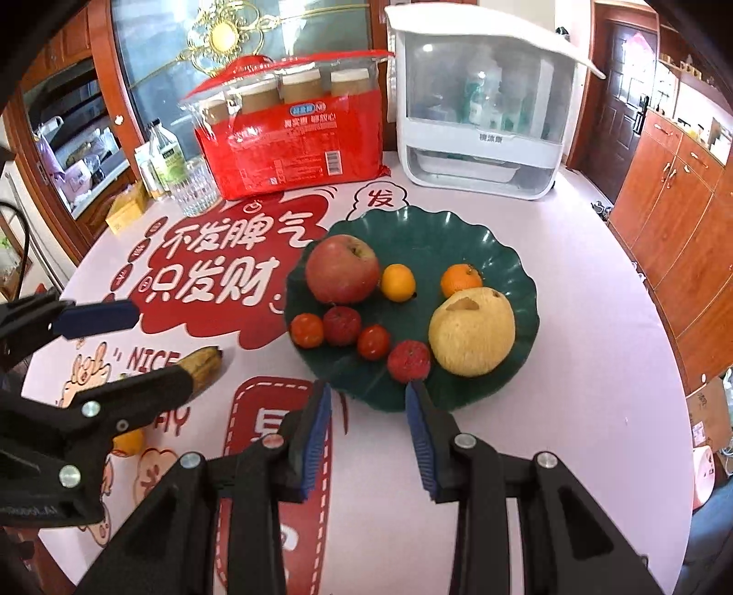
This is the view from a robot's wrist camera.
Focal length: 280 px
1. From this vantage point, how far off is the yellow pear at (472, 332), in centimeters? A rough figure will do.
The range from the camera to the yellow pear at (472, 332) is 18 cm.
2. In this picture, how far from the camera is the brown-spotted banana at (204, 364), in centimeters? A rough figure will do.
The brown-spotted banana at (204, 364) sits 22 cm from the camera.
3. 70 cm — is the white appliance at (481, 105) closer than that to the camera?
Yes.
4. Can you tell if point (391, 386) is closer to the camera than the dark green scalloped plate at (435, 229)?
Yes.
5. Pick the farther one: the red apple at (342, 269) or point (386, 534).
Of the red apple at (342, 269) and point (386, 534), the one sitting further away is the red apple at (342, 269).
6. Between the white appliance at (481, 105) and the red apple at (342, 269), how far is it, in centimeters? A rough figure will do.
Measured in 3D, the distance from the red apple at (342, 269) to the white appliance at (481, 105) is 30 cm.
